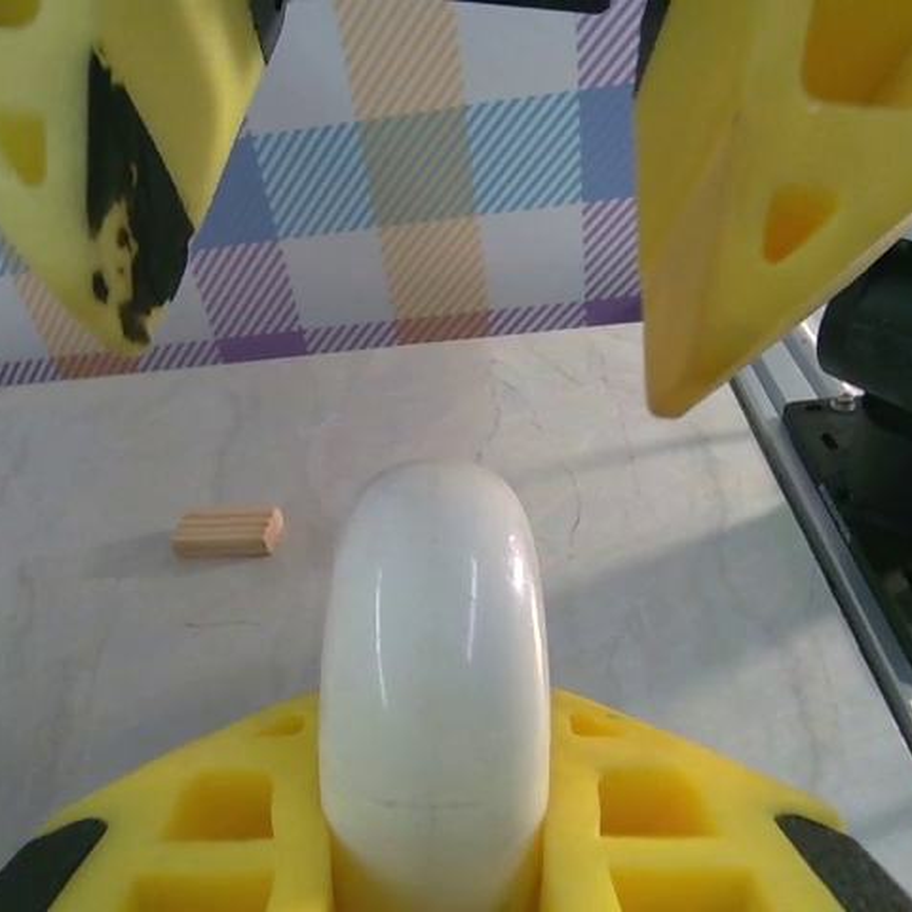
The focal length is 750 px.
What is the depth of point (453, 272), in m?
0.661
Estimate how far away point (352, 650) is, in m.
0.063
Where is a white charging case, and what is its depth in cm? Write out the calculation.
Position in the image: (434, 648)
Edges: (320, 686), (550, 686)
Size in pixels = 550 − 320 = 230 px
Physical size ≈ 2.0 cm
Distance from the camera = focal length × physical size ÷ size in pixels = 750 × 2.0 ÷ 230 = 6.5 cm
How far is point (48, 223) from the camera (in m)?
0.060
